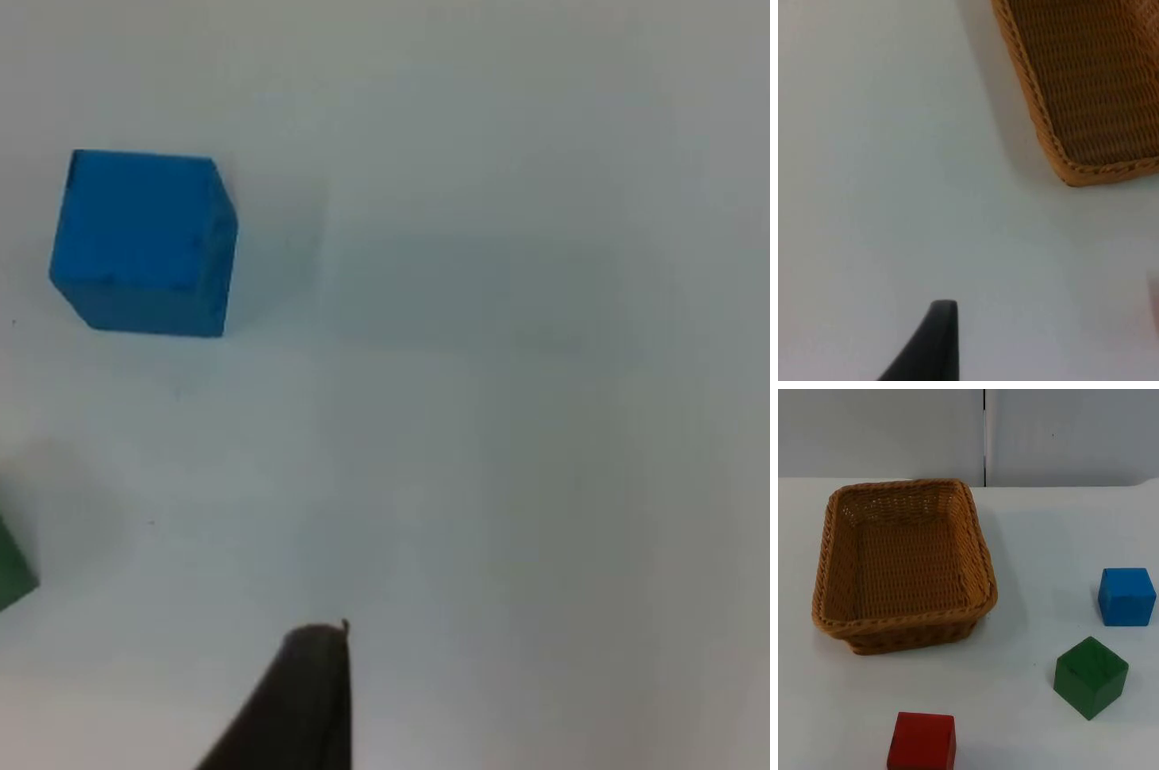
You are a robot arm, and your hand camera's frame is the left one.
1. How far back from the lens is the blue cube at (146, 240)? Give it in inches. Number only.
14.6
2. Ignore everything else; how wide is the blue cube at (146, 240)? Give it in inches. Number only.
2.6
